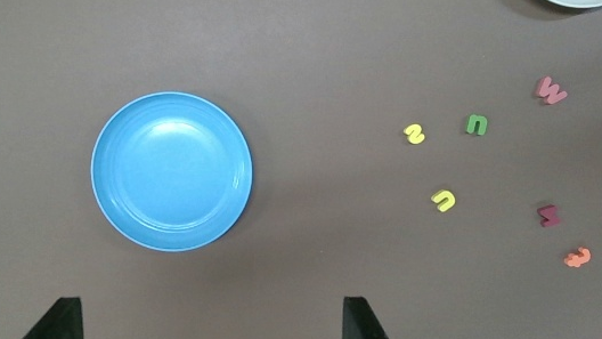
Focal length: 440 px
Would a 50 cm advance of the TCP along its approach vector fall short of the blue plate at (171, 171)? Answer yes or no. no
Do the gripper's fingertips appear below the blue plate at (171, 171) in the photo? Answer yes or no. yes
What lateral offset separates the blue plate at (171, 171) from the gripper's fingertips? left: 79 mm
